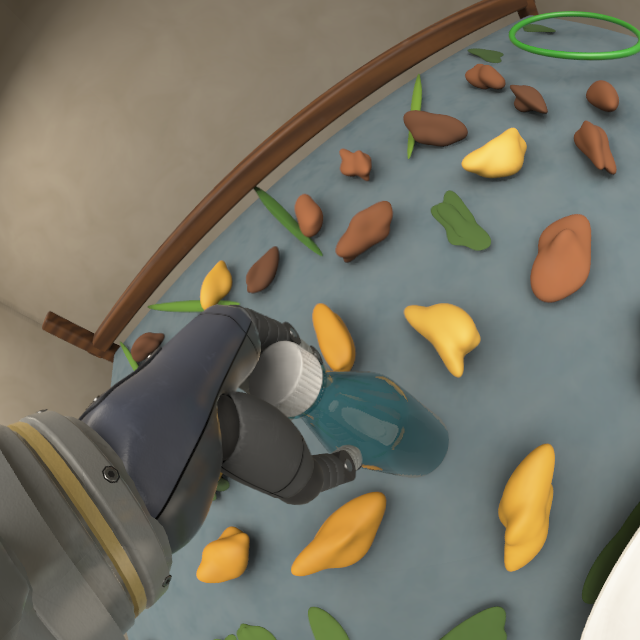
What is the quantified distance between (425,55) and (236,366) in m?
0.803

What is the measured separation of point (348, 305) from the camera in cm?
39.9

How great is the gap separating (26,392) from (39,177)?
157.4 centimetres

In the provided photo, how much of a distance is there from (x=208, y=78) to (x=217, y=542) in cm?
212.3

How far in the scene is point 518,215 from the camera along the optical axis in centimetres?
30.7

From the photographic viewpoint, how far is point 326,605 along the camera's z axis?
239mm

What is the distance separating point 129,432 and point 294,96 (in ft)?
7.209

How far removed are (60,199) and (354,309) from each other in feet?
7.586

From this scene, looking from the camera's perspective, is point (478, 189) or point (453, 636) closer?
point (453, 636)

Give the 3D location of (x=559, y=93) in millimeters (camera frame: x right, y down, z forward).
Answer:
(385, -364, 326)

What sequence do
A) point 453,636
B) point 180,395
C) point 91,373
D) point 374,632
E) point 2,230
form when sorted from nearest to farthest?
point 180,395
point 453,636
point 374,632
point 2,230
point 91,373

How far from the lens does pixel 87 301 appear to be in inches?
87.01

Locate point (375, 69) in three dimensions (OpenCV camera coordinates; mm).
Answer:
(120, -543, 549)

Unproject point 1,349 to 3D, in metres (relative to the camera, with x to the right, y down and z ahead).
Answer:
(-2.510, 0.232, 1.661)

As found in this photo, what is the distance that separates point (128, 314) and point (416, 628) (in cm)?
91.7

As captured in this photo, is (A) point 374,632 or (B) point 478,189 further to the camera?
(B) point 478,189

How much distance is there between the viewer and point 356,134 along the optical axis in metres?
0.582

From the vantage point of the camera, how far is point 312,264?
0.475 meters

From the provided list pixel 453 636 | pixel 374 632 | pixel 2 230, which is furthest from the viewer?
pixel 2 230

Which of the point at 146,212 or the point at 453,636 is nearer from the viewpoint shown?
the point at 453,636

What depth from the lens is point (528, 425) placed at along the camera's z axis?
0.224 meters

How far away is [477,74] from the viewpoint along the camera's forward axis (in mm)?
412

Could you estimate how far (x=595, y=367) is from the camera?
0.671 ft
